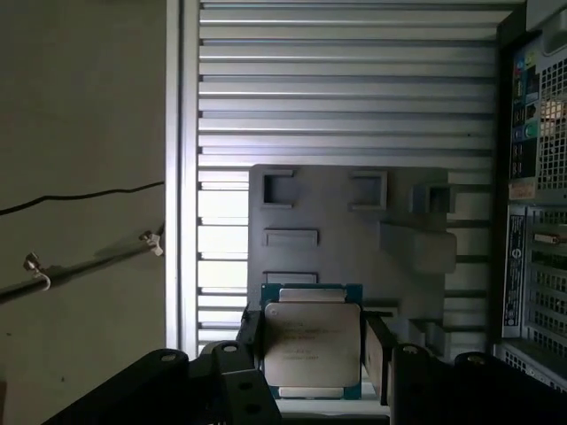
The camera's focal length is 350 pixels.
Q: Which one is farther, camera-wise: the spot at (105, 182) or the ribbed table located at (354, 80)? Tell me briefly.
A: My answer is the spot at (105, 182).
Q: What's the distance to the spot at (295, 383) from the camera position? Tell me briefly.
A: Looks like 15.6 centimetres.
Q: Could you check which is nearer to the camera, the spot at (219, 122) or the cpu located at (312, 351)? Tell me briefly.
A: That's the cpu located at (312, 351).
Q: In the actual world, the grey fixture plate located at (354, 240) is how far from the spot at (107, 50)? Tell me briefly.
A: About 124.5 centimetres apart.
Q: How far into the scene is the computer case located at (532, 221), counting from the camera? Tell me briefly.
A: 35.7 centimetres or so.
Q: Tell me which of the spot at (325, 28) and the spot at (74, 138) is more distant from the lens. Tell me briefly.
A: Farther: the spot at (74, 138)
